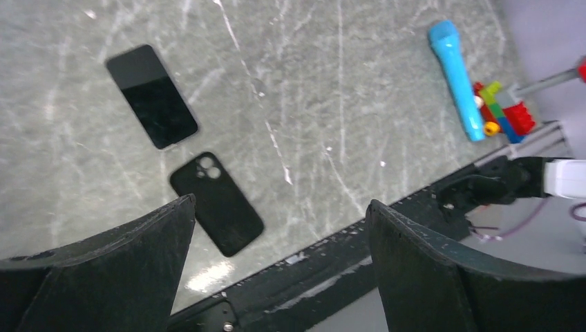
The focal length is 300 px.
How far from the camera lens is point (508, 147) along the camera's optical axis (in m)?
0.628

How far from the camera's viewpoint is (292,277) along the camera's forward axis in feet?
1.552

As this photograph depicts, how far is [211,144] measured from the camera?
448 mm

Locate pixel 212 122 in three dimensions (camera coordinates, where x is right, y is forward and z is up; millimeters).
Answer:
(-120, 451, 68)

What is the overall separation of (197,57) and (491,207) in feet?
2.031

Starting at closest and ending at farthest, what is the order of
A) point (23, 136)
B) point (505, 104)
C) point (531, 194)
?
point (23, 136) → point (531, 194) → point (505, 104)

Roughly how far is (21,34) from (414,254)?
1.733 ft

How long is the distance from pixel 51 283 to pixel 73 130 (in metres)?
0.421

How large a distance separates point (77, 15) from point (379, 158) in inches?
19.99

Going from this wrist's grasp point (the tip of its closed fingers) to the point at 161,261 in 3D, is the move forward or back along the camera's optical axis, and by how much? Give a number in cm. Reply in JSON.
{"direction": "back", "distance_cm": 3.8}

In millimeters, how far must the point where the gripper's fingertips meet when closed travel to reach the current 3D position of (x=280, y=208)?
329

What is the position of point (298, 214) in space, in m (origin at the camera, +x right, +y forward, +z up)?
(0.011, 0.483, -0.074)

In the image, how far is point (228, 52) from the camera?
46.4cm

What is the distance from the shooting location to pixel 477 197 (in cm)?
56.1

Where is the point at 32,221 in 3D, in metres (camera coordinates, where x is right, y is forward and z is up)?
(-0.333, 0.377, -0.069)

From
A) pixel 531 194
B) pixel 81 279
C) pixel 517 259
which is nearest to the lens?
pixel 81 279

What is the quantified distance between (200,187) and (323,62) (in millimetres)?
291

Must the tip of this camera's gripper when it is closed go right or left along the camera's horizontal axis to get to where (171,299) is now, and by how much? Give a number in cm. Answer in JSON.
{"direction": "left", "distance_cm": 4.4}

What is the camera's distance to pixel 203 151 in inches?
17.50

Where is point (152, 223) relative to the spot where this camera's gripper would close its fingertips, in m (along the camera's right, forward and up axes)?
(-0.043, -0.045, -0.002)

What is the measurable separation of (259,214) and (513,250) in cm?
53.8

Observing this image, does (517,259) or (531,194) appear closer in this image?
(531,194)

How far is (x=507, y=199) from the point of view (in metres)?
0.515

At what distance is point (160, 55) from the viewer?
434mm

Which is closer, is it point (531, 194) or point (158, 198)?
point (158, 198)

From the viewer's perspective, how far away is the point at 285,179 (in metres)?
0.479

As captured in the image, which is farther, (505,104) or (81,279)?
(505,104)
